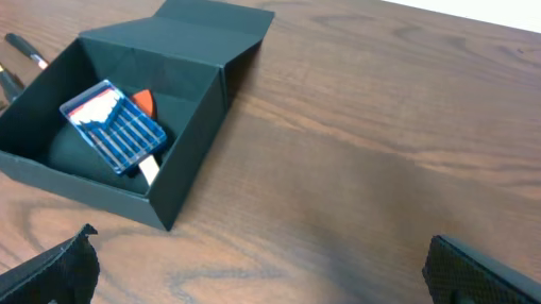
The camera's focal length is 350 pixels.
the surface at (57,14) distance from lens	576 mm.
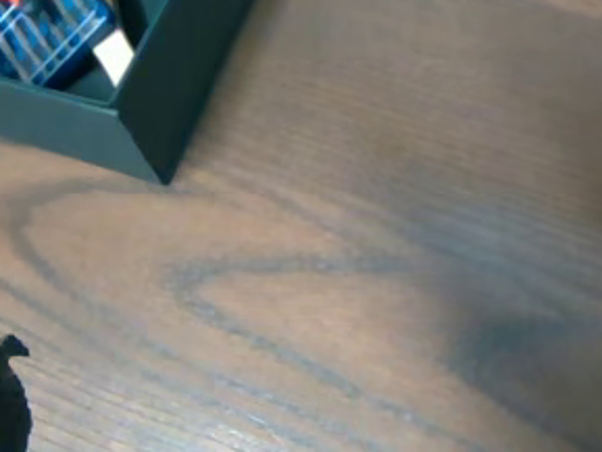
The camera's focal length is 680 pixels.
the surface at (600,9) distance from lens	379 mm.
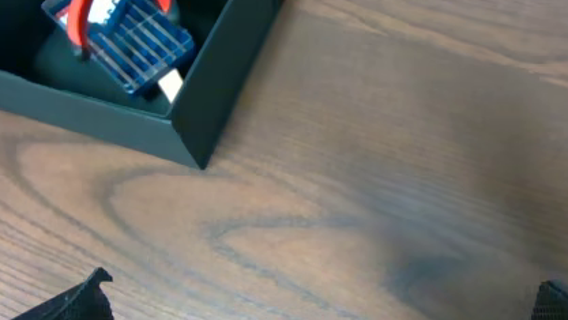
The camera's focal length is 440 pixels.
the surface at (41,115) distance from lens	367 mm.
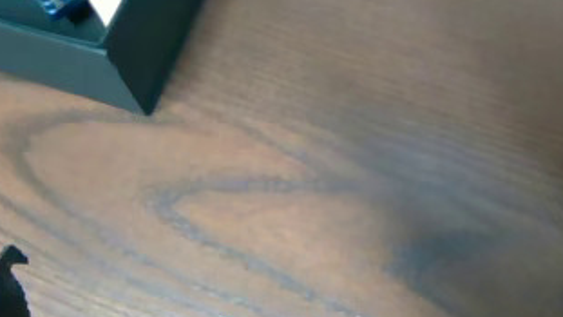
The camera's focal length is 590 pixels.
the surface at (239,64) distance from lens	363 mm.
